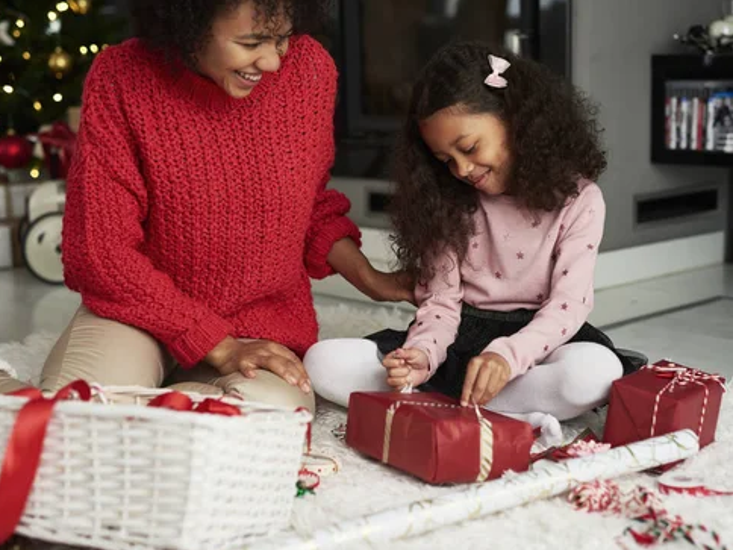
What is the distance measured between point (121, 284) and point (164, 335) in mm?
103

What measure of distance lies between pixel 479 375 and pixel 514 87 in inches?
18.5

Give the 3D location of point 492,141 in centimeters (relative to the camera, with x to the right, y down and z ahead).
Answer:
(20, -21, 180)

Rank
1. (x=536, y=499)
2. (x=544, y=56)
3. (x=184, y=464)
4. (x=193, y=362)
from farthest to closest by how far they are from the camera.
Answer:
(x=544, y=56) > (x=193, y=362) > (x=536, y=499) > (x=184, y=464)

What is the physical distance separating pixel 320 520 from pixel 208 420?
0.29m

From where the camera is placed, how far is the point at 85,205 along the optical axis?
1.78m

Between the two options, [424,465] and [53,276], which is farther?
[53,276]

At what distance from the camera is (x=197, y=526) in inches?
48.5

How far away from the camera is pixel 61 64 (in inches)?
151

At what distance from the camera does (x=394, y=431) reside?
62.7 inches

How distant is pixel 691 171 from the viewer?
3.42 meters

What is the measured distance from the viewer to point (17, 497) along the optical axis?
4.02 ft

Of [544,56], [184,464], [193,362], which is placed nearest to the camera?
[184,464]

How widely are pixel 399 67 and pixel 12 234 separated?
140cm

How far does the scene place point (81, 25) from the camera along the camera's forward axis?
395 cm

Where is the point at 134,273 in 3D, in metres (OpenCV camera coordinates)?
(-0.36, 0.00, 1.77)

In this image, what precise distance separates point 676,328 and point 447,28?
1.36 metres

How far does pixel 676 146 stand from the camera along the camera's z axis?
3.22 m

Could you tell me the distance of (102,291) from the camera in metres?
1.81

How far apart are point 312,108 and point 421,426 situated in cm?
64

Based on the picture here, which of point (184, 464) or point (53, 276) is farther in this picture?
point (53, 276)

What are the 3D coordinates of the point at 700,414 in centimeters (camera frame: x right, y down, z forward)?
(48, 20, 165)

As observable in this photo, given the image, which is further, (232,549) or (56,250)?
(56,250)
